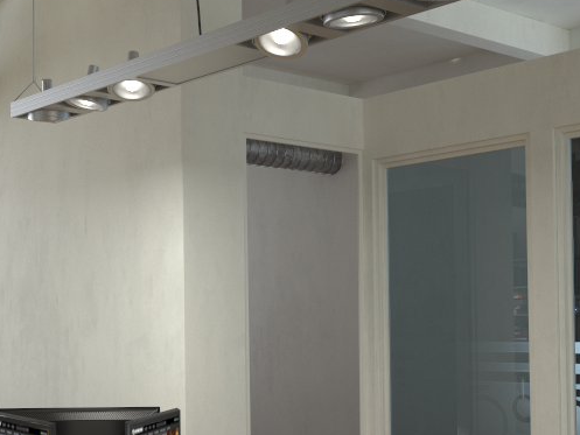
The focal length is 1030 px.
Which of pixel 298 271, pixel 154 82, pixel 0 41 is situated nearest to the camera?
pixel 154 82

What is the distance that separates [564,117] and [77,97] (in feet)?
10.5

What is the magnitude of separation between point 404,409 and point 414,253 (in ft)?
3.77

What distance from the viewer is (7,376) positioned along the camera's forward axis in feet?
26.8

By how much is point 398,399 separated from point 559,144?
7.10ft

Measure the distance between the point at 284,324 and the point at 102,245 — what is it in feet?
18.1

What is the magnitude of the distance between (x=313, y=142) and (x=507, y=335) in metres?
1.92

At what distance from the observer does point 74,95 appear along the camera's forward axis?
17.4 feet

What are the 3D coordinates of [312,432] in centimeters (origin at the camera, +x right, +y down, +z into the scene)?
(25, 252, 1214)

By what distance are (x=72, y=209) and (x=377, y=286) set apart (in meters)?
2.35

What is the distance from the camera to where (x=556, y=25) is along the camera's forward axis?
33.1 ft

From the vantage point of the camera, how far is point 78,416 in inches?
195

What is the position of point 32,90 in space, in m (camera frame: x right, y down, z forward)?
(-2.05, -1.02, 8.15)

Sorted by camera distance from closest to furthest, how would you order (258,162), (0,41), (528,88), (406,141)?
(528,88) < (406,141) < (0,41) < (258,162)

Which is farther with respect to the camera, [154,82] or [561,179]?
[561,179]

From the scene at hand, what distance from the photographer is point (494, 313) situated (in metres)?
7.24

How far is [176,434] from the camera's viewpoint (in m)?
4.90

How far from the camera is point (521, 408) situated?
23.1 ft

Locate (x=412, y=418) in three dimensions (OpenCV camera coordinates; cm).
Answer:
(88, 147, 764)

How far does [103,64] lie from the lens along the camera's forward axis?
746cm

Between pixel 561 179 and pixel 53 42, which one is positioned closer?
pixel 561 179

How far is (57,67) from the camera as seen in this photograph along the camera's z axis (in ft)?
25.9

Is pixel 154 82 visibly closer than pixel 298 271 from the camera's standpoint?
Yes
